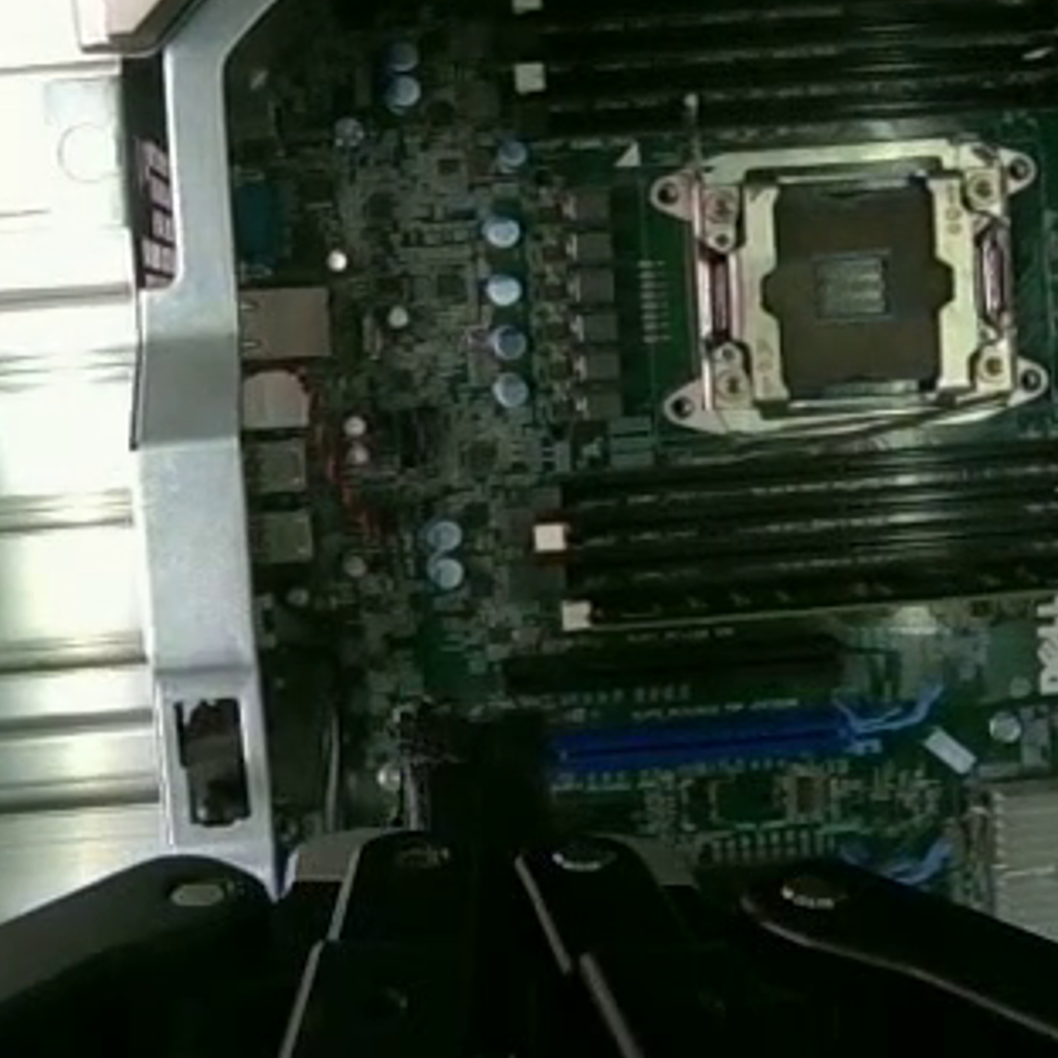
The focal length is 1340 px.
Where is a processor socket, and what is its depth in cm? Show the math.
Pixel: (849, 262)
Edge pixels: (696, 294), (1007, 275)
Apparent span = sqrt((1007 - 696)^2 + (294 - 275)^2) = 312 px
Real span: about 8.2 cm
Distance = focal length * real span / apparent span = 1340 * 8.2 / 312 = 35.2 cm
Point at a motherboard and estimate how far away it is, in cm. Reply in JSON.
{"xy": [812, 371], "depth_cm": 35.0}
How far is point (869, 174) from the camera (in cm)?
34.9
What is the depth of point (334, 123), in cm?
34.9
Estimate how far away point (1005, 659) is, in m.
0.357
